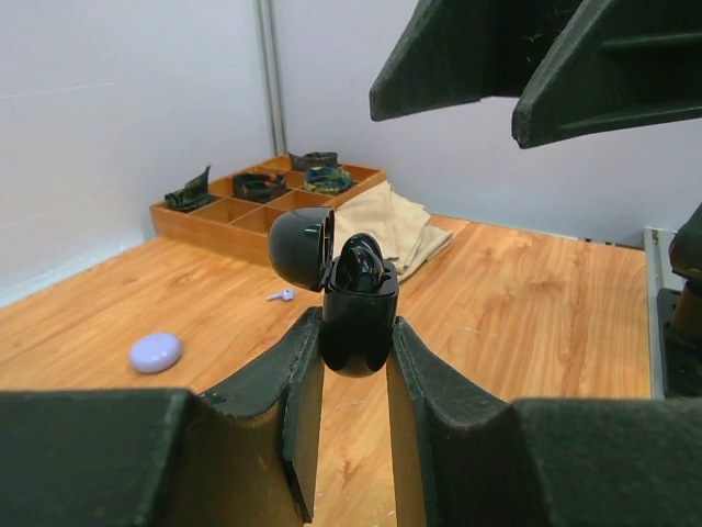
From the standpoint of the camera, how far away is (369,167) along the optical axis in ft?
2.900

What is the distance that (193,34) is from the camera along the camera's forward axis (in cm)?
72.5

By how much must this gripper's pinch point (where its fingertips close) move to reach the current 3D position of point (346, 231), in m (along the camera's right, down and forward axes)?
(-0.017, -0.073, 0.498)

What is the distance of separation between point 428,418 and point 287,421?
0.026m

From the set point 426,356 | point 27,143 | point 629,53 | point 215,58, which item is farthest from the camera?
point 215,58

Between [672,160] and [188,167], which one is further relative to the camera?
[188,167]

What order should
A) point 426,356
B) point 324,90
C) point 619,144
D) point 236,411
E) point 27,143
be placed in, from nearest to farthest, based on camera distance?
point 236,411
point 426,356
point 27,143
point 619,144
point 324,90

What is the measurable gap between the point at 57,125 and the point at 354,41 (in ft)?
1.664

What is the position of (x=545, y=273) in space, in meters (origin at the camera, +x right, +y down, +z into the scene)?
(0.252, 0.009, 0.573)

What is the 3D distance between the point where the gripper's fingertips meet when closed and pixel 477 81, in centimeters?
12.5

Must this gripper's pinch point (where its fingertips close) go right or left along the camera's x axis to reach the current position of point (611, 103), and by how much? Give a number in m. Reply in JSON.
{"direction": "right", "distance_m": 0.078}

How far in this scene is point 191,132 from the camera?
765 mm

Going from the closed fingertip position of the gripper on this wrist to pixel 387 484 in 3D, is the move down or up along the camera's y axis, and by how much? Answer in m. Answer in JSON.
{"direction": "down", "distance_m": 0.142}

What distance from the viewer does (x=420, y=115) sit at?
0.787 meters

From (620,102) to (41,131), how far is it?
0.670 m

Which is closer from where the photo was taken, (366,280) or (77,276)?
(366,280)

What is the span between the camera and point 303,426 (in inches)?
3.60

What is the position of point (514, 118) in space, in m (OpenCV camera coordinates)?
(0.043, -0.041, 0.117)

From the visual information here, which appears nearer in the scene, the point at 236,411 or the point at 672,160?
the point at 236,411

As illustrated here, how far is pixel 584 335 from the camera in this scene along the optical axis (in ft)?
1.508

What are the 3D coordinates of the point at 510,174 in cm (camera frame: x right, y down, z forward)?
(27.0, -16.5, 75.4)

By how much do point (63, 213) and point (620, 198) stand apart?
0.852 metres

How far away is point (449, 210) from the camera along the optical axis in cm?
84.0

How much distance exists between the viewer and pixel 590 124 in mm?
125

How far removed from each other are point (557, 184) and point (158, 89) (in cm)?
68.3

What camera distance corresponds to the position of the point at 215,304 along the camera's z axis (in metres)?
0.532

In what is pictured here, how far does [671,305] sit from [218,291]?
54.6cm
